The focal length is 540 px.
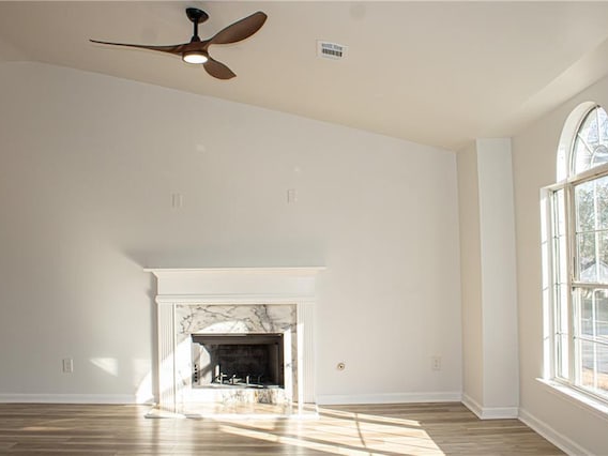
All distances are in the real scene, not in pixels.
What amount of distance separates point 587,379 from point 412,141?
257cm

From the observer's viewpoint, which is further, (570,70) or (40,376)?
(40,376)

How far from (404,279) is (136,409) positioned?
278 centimetres

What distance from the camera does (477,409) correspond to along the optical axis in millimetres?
4710

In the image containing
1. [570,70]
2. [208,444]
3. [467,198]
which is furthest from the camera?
[467,198]

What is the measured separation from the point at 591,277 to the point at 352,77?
2152mm

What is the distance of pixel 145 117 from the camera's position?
5.29 meters

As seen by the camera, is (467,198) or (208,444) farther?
(467,198)

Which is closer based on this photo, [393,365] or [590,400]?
[590,400]

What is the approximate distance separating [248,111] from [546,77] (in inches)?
110

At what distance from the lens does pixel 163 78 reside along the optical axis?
502 cm

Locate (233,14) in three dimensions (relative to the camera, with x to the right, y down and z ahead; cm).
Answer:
(-43, -132, 335)

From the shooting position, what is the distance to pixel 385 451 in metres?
3.89

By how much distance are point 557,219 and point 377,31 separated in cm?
207

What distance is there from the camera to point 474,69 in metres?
3.42

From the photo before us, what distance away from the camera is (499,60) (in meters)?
3.25

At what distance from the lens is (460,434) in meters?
4.23

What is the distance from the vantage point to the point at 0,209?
17.4 ft

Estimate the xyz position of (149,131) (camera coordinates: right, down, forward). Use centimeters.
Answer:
(-151, -95, 529)

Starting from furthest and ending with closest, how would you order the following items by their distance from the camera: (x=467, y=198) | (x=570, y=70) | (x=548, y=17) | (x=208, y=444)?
(x=467, y=198), (x=208, y=444), (x=570, y=70), (x=548, y=17)

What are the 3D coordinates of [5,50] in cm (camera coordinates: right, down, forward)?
(-275, -163, 496)

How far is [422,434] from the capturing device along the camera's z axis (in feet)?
13.9

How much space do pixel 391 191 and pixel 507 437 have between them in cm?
236
